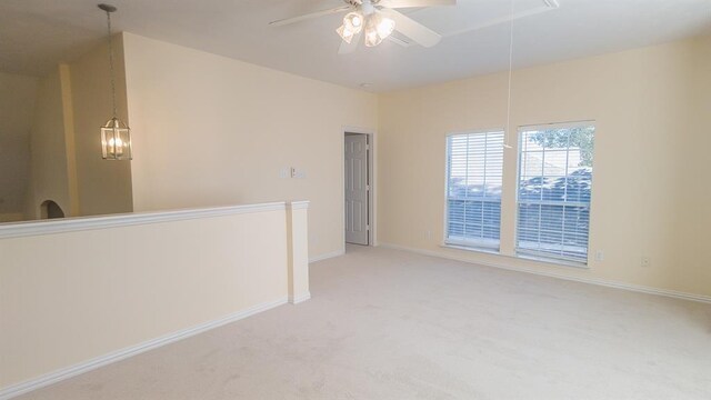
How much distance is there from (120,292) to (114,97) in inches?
82.9

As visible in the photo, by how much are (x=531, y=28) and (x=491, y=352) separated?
2847 mm

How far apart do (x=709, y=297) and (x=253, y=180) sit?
16.7 feet

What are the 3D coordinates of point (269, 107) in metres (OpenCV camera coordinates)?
(-1.12, -1.21, 4.54)

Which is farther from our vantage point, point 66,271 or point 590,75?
point 590,75

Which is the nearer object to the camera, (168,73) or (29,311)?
(29,311)

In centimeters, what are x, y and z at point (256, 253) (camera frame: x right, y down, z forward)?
(-93, 50, 326)

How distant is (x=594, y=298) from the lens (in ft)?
12.0

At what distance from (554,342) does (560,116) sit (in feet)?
9.18

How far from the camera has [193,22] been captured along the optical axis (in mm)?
3070

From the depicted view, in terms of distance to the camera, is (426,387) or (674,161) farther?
(674,161)

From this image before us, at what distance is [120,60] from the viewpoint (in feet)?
11.0

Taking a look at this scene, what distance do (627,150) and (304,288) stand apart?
3842 mm

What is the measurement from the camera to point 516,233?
4.71 metres

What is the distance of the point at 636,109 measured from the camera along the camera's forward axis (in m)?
3.79

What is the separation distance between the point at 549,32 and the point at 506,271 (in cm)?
288

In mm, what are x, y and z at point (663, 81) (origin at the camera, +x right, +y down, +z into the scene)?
(3210, -1232, 3623)

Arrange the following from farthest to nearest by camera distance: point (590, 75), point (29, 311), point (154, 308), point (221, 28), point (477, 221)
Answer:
1. point (477, 221)
2. point (590, 75)
3. point (221, 28)
4. point (154, 308)
5. point (29, 311)

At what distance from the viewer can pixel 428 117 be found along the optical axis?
5449 millimetres

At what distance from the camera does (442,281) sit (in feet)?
13.8

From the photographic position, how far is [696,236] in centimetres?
355

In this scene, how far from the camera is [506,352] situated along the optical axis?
99.8 inches

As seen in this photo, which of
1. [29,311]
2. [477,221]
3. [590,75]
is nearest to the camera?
[29,311]
